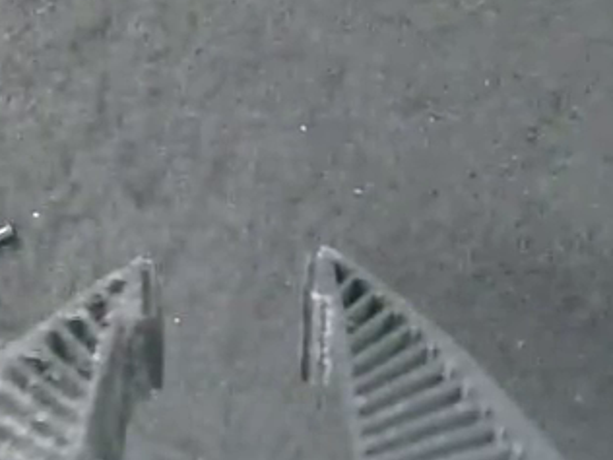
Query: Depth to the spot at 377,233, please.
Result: That's 177 mm.
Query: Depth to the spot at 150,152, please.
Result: That's 185 mm.
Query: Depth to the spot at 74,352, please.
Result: That's 107 mm.
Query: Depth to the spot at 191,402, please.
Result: That's 171 mm.
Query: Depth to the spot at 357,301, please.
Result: That's 121 mm.
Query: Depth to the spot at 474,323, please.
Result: That's 171 mm.
